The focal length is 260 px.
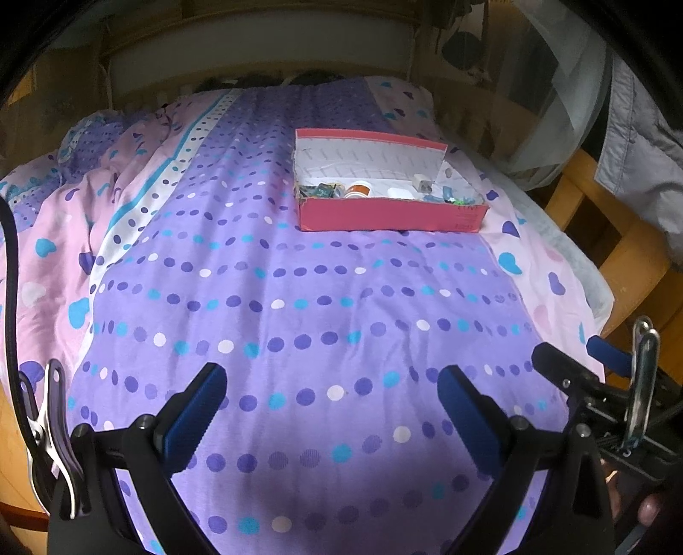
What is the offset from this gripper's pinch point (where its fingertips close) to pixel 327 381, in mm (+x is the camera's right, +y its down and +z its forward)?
(-2, 27, 47)

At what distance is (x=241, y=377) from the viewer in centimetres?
17.3

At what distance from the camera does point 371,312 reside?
8.55 inches

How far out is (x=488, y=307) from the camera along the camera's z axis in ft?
0.81

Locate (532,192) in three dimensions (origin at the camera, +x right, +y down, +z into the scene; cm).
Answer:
(55.2, -27.6, 52.3)

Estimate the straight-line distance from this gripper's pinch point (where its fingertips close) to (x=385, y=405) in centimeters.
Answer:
6.5

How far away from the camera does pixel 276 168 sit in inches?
15.88

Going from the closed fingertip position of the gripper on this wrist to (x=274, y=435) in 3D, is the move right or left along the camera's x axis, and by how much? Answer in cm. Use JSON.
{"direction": "left", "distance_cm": 3.7}

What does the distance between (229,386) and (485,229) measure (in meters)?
0.41

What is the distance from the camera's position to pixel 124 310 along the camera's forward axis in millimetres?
181

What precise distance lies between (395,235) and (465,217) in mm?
114

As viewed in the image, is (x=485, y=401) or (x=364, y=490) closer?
(x=485, y=401)

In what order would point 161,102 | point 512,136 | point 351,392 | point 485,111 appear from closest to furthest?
point 351,392 → point 512,136 → point 485,111 → point 161,102

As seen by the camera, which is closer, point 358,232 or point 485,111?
point 358,232

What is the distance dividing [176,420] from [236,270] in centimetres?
19.1

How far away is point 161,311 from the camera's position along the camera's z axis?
0.19m

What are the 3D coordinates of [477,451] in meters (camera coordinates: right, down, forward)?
(0.048, 0.052, 0.064)

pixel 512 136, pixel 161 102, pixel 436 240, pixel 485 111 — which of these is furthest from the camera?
pixel 161 102

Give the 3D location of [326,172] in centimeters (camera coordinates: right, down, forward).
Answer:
(-0.9, -21.3, 42.9)

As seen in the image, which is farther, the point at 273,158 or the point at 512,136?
the point at 512,136

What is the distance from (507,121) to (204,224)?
83.9cm

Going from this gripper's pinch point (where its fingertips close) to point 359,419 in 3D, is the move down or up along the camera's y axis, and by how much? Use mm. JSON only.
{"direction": "down", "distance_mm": 50}

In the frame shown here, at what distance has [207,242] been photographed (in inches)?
10.50

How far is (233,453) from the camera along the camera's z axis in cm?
13.6

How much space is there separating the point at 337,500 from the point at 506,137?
0.89 m

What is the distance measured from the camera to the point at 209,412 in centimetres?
8.6

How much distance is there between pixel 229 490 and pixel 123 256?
0.881 feet
